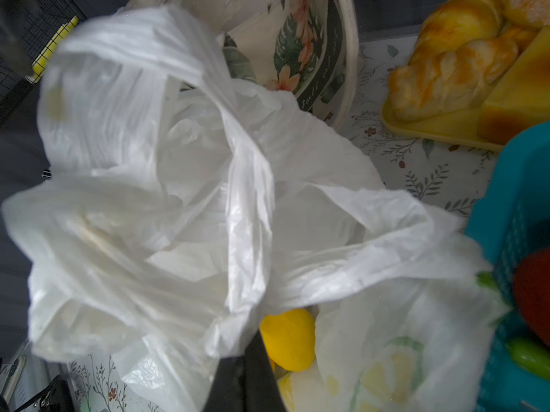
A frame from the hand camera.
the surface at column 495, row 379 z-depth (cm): 21.0
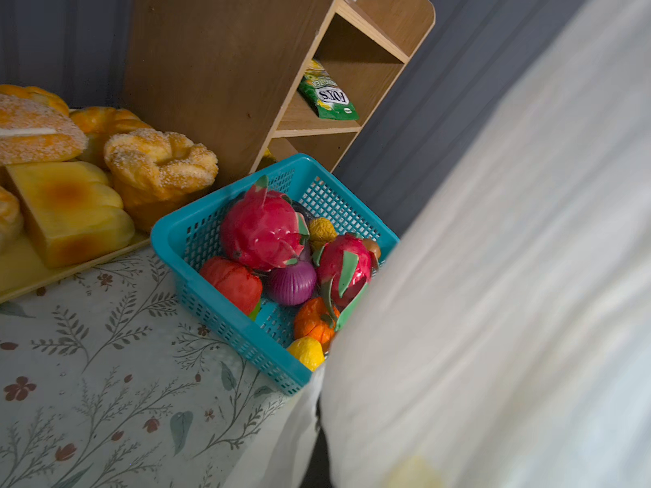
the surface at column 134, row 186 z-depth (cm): 31.8
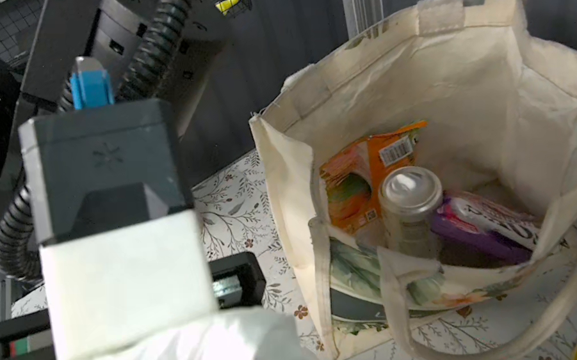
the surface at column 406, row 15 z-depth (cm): 41.4
